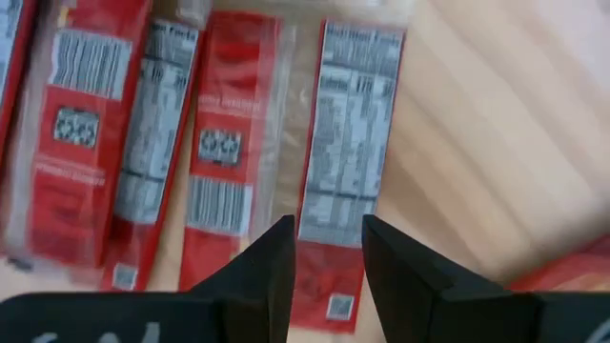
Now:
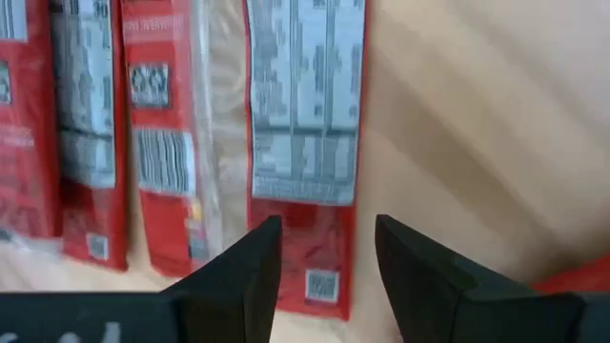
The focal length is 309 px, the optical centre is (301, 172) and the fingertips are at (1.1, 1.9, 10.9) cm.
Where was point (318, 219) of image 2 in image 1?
[345, 257]
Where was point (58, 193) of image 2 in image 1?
[107, 228]
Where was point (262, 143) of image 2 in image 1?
[310, 200]
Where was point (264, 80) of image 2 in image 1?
[320, 158]
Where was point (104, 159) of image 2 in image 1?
[152, 199]
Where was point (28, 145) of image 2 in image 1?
[99, 184]
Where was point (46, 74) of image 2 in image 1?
[125, 126]
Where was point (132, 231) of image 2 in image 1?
[156, 265]
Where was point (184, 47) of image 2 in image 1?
[260, 125]
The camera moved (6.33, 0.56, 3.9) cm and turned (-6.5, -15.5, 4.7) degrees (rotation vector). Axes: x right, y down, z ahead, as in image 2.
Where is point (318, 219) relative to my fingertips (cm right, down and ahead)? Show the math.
Same point in image 1: (345, 257)
Lens distortion: small
Corrected for the turn = (345, 257) rotated by (6.5, 15.5, -4.7) degrees = (440, 218)
Disparity in x = 440 - 318 = 122 px
Pixels from centre = 440 - 301 = 139 px
Depth = (focal length * move right - pixels from centre * move ahead) / disparity = (309 * 6.33 - 139 * 3.9) / 122 = (1955.97 - 542.1) / 122 = 1413.87 / 122 = 11.6 cm
Right of the camera = (x - centre x) * depth / focal length = (318 - 301) * 11.6 / 309 = 0.6 cm
Down from the camera = (y - centre y) * depth / focal length = (219 - 172) * 11.6 / 309 = 1.8 cm
Offset = (right, down, depth) - fingertips = (0.6, 1.8, 11.6) - (1.1, 1.9, 10.9) = (-0.5, -0.1, 0.7) cm
Between the fingers? maybe
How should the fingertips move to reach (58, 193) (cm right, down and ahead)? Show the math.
Same point in image 1: (107, 228)
Lens distortion: small
Corrected for the turn = (107, 228) rotated by (6.5, 15.5, -4.7) degrees = (214, 198)
Disparity in x = 214 - 58 = 156 px
Pixels from centre = 214 - 301 = -87 px
Depth = (focal length * move right - pixels from centre * move ahead) / disparity = (309 * 6.33 - (-87) * 3.9) / 156 = (1955.97 - (-339.3)) / 156 = 2295.27 / 156 = 14.7 cm
Right of the camera = (x - centre x) * depth / focal length = (58 - 301) * 14.7 / 309 = -11.6 cm
Down from the camera = (y - centre y) * depth / focal length = (193 - 172) * 14.7 / 309 = 1.0 cm
Offset = (right, down, depth) - fingertips = (-11.6, 1.0, 14.7) - (1.1, 1.9, 10.9) = (-12.7, -0.9, 3.8) cm
Between the fingers? no
